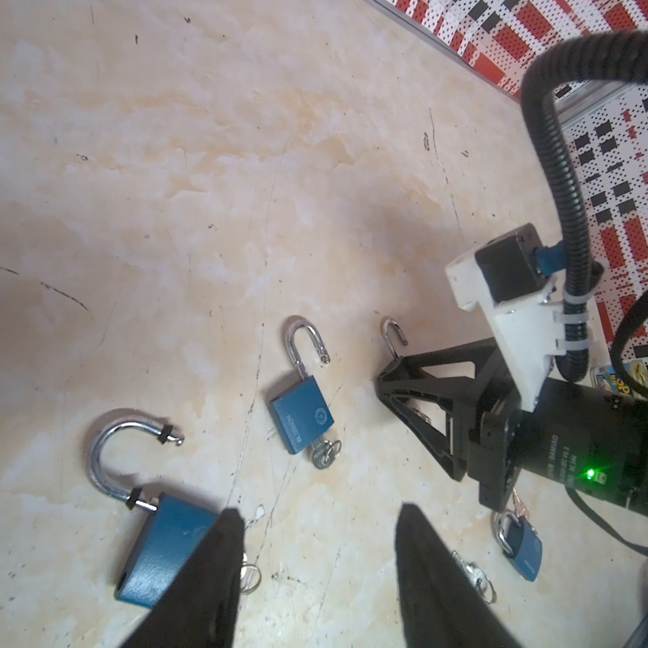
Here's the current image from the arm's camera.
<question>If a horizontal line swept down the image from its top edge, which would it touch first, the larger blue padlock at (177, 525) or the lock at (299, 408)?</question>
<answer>The lock.</answer>
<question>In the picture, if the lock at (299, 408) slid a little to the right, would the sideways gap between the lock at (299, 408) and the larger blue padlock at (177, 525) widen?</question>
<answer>Yes.</answer>
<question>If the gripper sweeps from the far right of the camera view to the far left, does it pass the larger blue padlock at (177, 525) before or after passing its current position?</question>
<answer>After.</answer>
